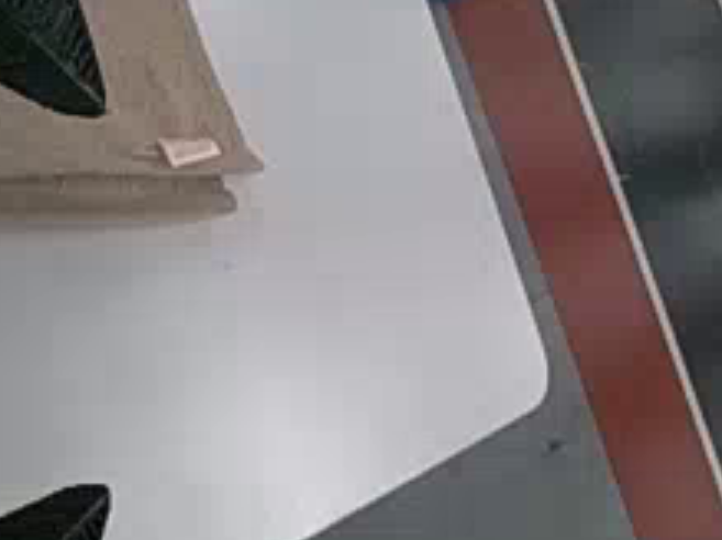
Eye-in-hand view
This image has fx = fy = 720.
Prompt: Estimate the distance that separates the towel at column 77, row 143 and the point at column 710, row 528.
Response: 3.07 metres

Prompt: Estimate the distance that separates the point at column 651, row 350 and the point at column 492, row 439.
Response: 1.26 metres

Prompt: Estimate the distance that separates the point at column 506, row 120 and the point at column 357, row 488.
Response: 2.24 metres

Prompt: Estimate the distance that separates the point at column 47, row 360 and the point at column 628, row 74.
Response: 3.79 metres

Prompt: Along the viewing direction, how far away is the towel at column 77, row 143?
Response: 0.28 metres

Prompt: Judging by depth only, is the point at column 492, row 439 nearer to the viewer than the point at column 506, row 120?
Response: yes

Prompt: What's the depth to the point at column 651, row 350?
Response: 2.80 metres

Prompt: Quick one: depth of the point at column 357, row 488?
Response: 0.37 metres

